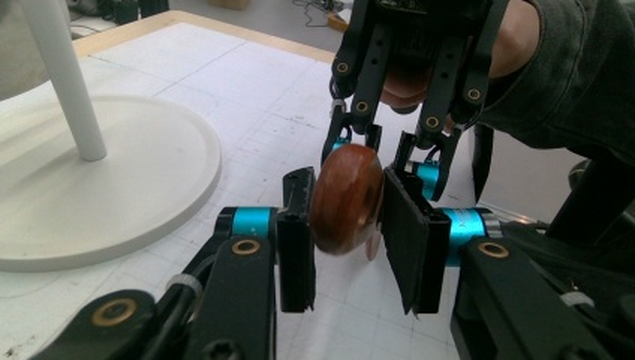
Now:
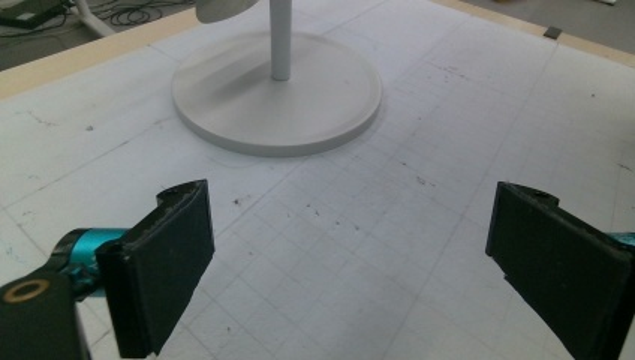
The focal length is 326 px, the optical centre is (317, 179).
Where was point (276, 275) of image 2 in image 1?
out of view
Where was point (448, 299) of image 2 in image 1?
out of view
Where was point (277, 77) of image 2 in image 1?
[88, 157]
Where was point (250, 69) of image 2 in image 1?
[51, 150]
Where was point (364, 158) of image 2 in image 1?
[201, 242]
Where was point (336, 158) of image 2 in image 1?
[165, 249]
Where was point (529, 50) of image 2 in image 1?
hidden
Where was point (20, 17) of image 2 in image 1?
out of view
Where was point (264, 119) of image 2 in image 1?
[65, 217]
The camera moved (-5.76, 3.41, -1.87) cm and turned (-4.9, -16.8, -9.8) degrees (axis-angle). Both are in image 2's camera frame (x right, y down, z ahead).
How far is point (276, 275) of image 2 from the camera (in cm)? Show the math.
Same point in image 1: out of view, so can't triangulate
Estimated depth ≈ 20.3 cm
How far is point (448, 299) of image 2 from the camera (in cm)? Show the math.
Same point in image 1: out of view, so can't triangulate
Estimated depth ≈ 20.0 cm
